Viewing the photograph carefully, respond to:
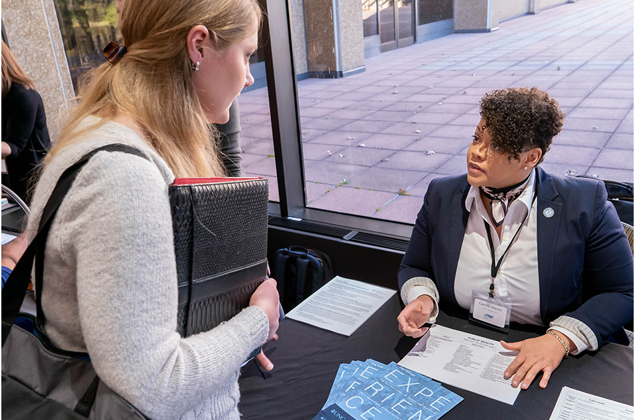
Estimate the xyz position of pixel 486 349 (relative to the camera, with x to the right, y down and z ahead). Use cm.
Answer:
(50, 42, 149)

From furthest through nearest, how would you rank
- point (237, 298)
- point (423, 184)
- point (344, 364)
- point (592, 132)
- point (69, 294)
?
point (423, 184) → point (592, 132) → point (344, 364) → point (237, 298) → point (69, 294)

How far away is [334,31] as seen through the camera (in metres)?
2.93

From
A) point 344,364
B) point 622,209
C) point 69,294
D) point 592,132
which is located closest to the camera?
point 69,294

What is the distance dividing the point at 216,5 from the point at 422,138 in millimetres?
2220

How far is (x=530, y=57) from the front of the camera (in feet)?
8.22

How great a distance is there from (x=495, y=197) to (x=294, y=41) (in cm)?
182

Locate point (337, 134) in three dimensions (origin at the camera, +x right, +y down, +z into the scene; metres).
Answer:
(0.13, -0.48, 3.19)

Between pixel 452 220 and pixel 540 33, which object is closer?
pixel 452 220

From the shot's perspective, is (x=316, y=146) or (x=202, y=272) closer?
(x=202, y=272)

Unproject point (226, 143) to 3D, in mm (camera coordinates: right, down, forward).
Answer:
(-407, -295, 2230)

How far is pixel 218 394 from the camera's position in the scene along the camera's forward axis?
0.93 metres

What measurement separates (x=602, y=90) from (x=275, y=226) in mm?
1895

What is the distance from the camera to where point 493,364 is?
142 centimetres

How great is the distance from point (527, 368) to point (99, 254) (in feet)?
3.81

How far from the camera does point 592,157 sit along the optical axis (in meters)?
2.41

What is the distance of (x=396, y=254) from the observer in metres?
2.54

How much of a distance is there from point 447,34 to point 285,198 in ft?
4.44

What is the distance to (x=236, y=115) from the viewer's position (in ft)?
7.37

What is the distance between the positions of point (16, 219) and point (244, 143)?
6.27 ft

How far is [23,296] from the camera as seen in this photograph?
801 millimetres

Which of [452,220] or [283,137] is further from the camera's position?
[283,137]

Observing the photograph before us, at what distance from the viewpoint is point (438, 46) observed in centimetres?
276
